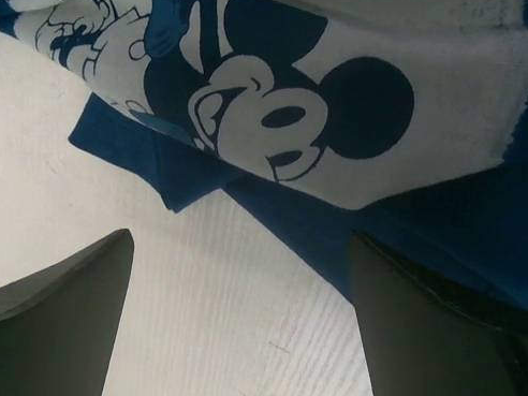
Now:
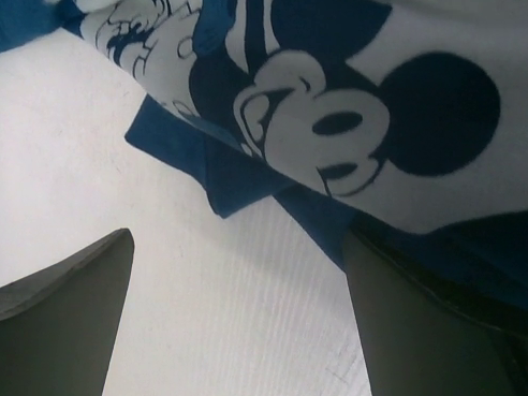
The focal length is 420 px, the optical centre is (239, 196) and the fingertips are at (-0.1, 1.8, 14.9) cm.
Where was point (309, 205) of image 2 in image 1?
[254, 192]
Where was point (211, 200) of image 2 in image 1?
[163, 195]
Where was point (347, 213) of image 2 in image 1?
[291, 195]
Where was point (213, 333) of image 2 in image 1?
[158, 323]
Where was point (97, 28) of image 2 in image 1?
[35, 29]
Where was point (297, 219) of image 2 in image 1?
[242, 206]
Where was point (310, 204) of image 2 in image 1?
[255, 191]
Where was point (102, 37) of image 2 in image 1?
[43, 37]
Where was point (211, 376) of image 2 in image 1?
[158, 366]
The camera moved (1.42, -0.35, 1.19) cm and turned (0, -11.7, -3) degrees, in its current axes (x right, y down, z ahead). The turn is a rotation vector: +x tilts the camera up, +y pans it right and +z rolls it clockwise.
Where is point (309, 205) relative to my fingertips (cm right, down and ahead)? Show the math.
In image 1: (254, 192)
Lens distortion: small
With the camera's turn undone = (254, 192) rotated by (0, 11.7, 3) degrees = (342, 195)
Disparity in x = 342 - 309 = 33 px
Pixels from centre = 342 - 239 = 103 px
Depth = (focal length * move right - pixels from centre * move ahead) / disparity = (420 * 1.42 - 103 * 1.19) / 33 = (596.4 - 122.57) / 33 = 473.83 / 33 = 14.4 cm
Right of the camera = (x - centre x) * depth / focal length = (309 - 239) * 14.4 / 420 = 2.4 cm
Down from the camera = (y - centre y) * depth / focal length = (205 - 196) * 14.4 / 420 = 0.3 cm
From the fingertips = (right, down, depth) - fingertips = (2.4, 0.3, 14.4) - (-0.1, 1.8, 14.9) = (2.5, -1.5, -0.5) cm
Between the fingers? maybe
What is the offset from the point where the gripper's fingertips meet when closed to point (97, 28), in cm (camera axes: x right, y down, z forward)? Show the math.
In image 1: (35, 29)
Lens distortion: small
With the camera's turn undone = (35, 29) rotated by (0, 11.7, 3) degrees = (141, 33)
Disparity in x = 141 - 97 = 44 px
Pixels from centre = 141 - 239 = -98 px
Depth = (focal length * move right - pixels from centre * move ahead) / disparity = (420 * 1.42 - (-98) * 1.19) / 44 = (596.4 - (-116.62)) / 44 = 713.02 / 44 = 16.2 cm
Right of the camera = (x - centre x) * depth / focal length = (97 - 239) * 16.2 / 420 = -5.5 cm
Down from the camera = (y - centre y) * depth / focal length = (28 - 196) * 16.2 / 420 = -6.5 cm
From the fingertips = (right, down, depth) - fingertips = (-5.5, -6.5, 16.2) - (-0.1, 1.8, 14.9) = (-5.4, -8.3, 1.3) cm
Between the fingers? no
